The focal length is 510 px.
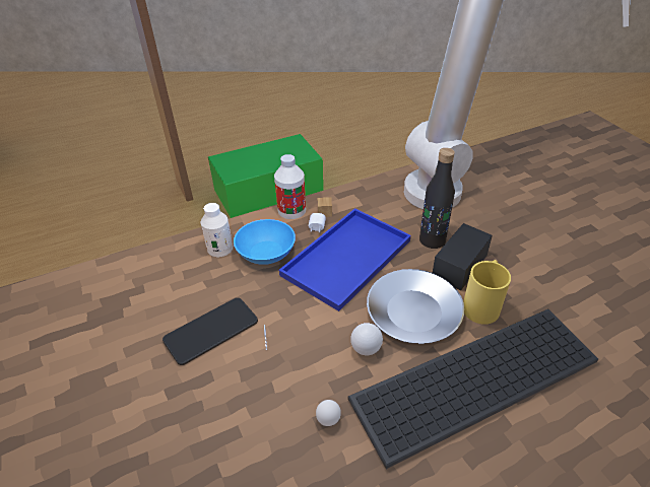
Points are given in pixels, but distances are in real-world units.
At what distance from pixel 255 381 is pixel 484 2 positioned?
0.807 metres

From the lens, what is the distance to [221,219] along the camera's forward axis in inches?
42.06

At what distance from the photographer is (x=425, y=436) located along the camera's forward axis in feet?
2.567

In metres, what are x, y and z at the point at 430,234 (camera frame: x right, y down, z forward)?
(0.228, -0.018, 1.098)

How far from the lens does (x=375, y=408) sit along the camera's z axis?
2.696 feet

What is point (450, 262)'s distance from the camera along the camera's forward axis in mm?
1002

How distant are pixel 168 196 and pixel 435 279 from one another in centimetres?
214.1

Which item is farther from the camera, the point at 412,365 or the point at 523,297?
the point at 523,297

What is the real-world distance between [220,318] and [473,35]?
730 millimetres

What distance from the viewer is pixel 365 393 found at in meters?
0.845

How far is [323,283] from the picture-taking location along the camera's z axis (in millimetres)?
1046

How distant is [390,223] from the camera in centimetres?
118.6

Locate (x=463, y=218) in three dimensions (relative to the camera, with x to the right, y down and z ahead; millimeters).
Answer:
(329, -59, 1195)

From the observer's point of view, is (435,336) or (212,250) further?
(212,250)

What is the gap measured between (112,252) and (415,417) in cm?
208.5

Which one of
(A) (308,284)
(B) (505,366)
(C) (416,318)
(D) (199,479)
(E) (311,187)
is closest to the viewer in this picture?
(D) (199,479)

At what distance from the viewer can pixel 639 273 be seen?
1.050m

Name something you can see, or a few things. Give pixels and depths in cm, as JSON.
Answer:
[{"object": "bottle", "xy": [216, 231], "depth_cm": 106.9}, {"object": "phone", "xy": [209, 331], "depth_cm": 95.7}, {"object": "charger", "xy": [317, 221], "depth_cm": 115.5}, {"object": "box", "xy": [461, 255], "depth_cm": 101.6}]
